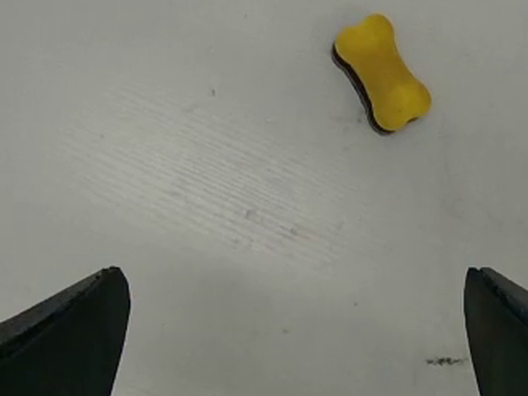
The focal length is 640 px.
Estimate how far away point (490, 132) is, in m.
0.43
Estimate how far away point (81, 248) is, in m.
0.38
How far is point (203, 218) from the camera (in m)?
0.40
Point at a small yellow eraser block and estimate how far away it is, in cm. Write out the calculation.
Pixel: (395, 99)
Opposite edges: (354, 26), (407, 122)
Apparent size = √((407 − 354)² + (122 − 26)²) = 110 px
Physical size ≈ 6.9 cm
Depth = focal length × physical size ÷ apparent size = 640 × 6.9 ÷ 110 = 40.1 cm
